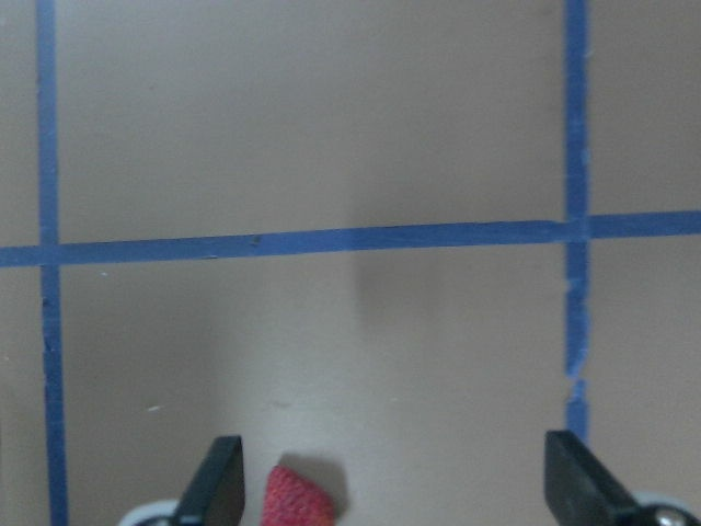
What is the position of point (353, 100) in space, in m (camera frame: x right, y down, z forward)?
(0.001, -0.077, 0.237)

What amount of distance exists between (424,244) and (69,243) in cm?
17.5

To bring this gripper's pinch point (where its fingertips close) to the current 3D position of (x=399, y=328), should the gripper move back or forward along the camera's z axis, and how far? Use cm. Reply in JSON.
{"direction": "forward", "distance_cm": 7.8}

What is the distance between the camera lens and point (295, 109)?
0.785 feet

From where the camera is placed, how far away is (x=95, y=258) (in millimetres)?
251

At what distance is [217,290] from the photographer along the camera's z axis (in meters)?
0.25

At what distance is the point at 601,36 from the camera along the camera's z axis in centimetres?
22.6

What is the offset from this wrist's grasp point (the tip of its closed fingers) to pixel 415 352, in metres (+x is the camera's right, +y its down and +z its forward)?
(0.018, -0.017, 0.078)

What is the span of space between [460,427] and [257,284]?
0.12 metres

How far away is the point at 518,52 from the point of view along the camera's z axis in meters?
0.23

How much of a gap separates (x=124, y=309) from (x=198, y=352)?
0.141 feet

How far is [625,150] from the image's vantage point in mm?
227

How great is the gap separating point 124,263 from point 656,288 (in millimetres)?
250

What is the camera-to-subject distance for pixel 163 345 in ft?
0.82

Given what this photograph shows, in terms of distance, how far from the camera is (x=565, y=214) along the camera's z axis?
0.23 metres

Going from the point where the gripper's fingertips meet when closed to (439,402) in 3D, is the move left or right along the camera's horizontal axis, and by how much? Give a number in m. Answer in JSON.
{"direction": "right", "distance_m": 0.029}

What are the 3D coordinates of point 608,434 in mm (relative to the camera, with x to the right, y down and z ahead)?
(118, 78, 233)

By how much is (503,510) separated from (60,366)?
0.746ft

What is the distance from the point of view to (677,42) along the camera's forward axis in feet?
0.73

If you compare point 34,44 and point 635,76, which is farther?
point 34,44

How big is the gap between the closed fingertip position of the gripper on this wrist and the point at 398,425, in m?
0.08

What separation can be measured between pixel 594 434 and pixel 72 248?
0.27 metres

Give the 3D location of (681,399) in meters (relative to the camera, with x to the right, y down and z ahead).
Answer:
(0.149, 0.061, 0.229)

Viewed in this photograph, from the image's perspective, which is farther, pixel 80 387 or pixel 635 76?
pixel 80 387
